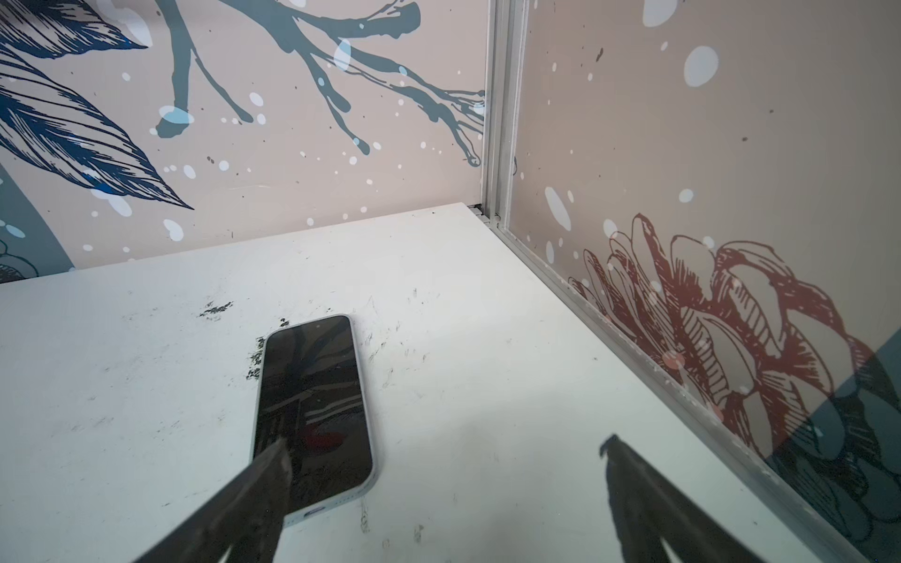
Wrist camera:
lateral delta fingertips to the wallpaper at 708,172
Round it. right by 7 inches
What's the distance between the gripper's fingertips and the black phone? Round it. ~7 inches
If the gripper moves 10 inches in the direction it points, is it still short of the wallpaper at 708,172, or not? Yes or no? no
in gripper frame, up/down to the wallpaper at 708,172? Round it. up by 2 inches
